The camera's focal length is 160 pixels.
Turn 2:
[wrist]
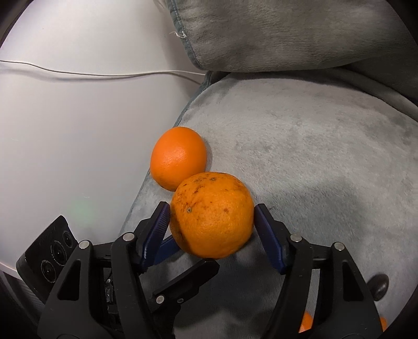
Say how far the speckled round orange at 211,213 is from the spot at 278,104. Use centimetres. about 13.9 centimetres
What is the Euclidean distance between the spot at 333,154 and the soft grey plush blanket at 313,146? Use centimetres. about 2.0 centimetres
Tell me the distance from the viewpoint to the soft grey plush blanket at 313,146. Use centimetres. about 12.4 centimetres
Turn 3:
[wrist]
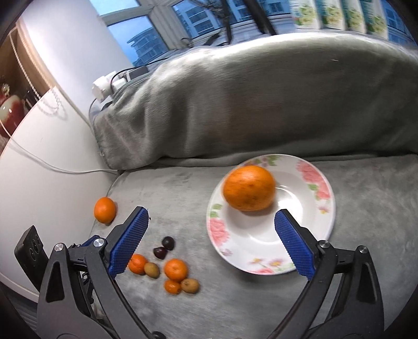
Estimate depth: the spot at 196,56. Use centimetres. about 19.3 centimetres
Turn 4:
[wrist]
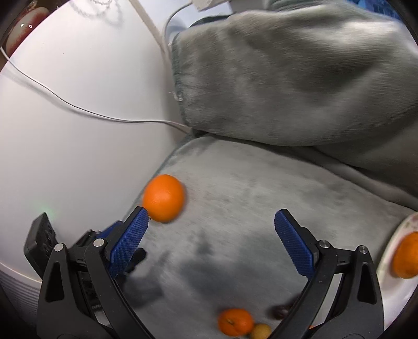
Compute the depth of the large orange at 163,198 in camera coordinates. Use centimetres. about 22.0 centimetres
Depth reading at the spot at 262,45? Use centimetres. about 12.8 centimetres
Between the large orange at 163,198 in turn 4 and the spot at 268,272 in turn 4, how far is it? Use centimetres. about 17.2 centimetres
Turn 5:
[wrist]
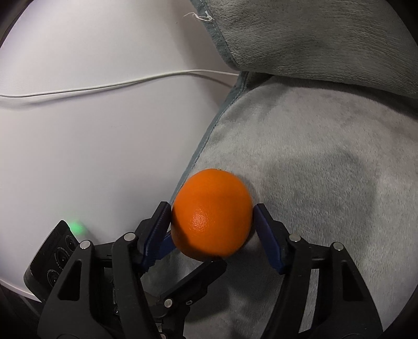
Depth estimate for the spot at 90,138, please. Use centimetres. about 13.2 centimetres
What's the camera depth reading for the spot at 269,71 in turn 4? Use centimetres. about 15.0 centimetres
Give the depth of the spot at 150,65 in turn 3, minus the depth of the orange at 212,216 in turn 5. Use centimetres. 23.5 centimetres
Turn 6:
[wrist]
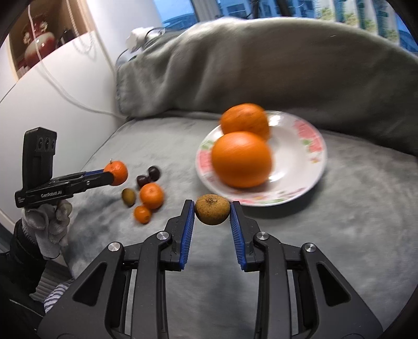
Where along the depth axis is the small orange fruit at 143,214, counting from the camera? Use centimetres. about 20.2 centimetres
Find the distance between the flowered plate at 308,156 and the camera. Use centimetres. about 18.7 centimetres
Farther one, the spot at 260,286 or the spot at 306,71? the spot at 306,71
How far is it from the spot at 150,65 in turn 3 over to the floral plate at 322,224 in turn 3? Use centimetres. about 47.2 centimetres
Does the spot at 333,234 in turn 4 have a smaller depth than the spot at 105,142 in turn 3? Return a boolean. true
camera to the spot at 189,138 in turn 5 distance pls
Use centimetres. about 21.0 centimetres
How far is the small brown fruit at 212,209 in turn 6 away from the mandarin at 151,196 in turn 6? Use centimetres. about 12.5 centimetres
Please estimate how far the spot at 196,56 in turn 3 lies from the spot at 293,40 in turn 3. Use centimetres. about 13.5 centimetres
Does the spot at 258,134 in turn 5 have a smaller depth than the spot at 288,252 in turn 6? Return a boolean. false
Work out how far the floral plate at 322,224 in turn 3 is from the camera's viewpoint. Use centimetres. about 15.3 centimetres
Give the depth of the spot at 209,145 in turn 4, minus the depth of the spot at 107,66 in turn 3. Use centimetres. -12.2 centimetres
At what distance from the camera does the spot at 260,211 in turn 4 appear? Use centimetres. about 19.8 centimetres
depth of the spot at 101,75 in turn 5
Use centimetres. about 11.3 centimetres
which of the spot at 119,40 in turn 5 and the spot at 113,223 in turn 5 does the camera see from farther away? the spot at 113,223 in turn 5
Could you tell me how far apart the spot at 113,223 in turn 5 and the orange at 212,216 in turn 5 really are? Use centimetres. about 16.8 centimetres
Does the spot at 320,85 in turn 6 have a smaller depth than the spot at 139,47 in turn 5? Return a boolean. false
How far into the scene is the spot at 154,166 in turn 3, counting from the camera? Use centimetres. about 42.3 centimetres
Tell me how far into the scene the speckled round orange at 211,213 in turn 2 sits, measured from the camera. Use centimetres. about 9.8 centimetres
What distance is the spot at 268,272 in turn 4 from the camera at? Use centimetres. about 15.0 centimetres
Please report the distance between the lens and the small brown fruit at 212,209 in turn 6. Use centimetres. about 11.6 centimetres
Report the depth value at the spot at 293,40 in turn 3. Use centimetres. about 12.6 centimetres
